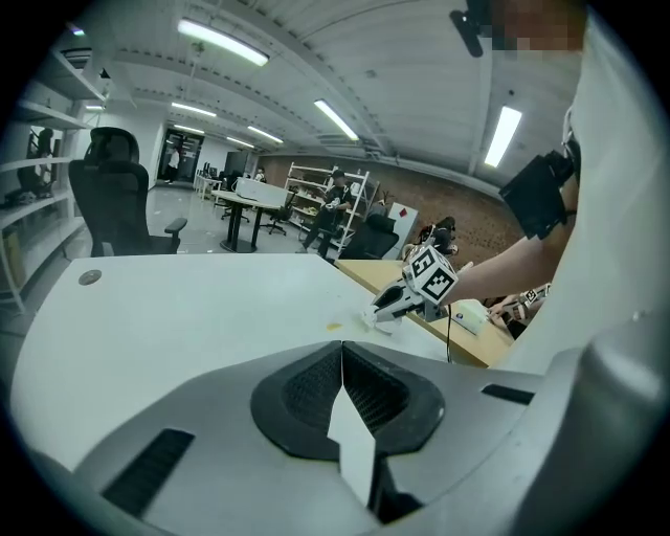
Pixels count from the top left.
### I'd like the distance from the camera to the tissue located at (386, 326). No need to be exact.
0.3 meters.

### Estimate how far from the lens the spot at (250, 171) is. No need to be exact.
4.9 meters.

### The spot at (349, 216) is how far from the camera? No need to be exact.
3.8 meters.

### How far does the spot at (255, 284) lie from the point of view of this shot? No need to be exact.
0.3 meters.

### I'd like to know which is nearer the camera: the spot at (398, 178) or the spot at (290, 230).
The spot at (398, 178).

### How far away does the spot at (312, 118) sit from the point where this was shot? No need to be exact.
3.0 meters.

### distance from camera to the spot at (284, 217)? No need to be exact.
3.5 meters.

